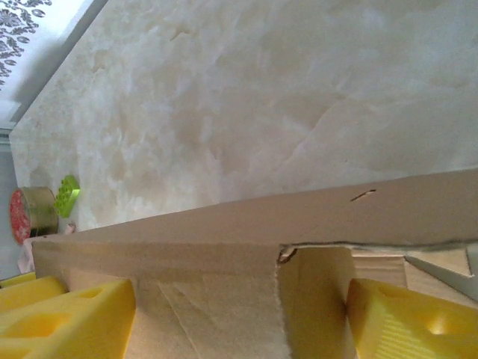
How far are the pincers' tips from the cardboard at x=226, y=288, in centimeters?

From the fingertips, the distance to the cardboard at x=226, y=288 comes to 1.8 cm.

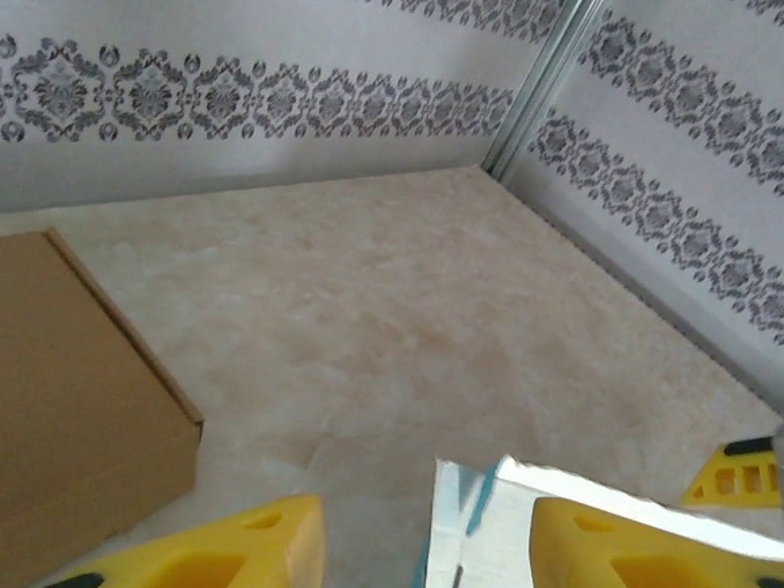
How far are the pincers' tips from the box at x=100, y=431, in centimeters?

From the fingertips, the distance to the box at x=100, y=431 comes to 19.1 cm.

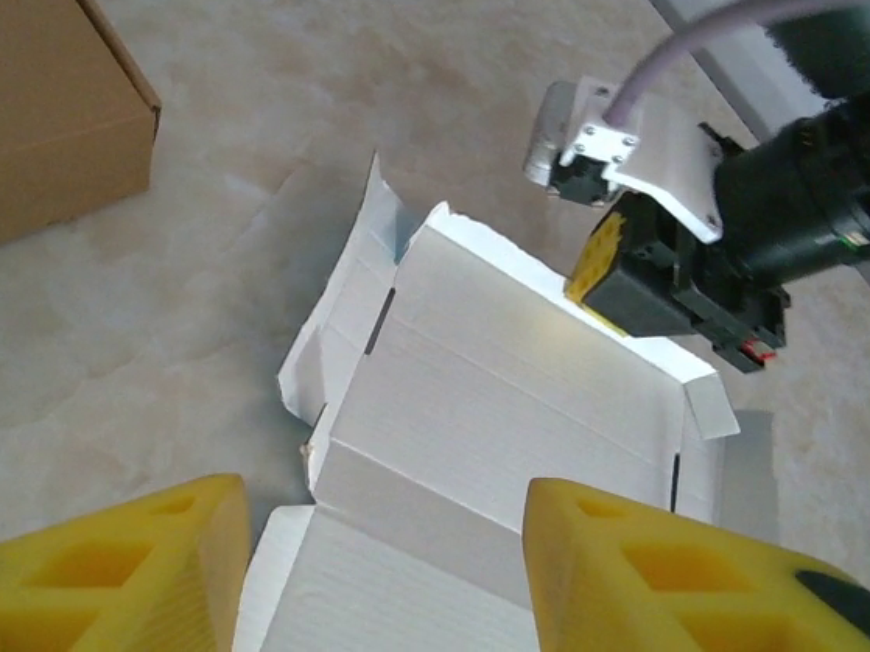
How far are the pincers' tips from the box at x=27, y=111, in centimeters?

From the fingertips, the distance to the box at x=27, y=111 comes to 19.8 cm.

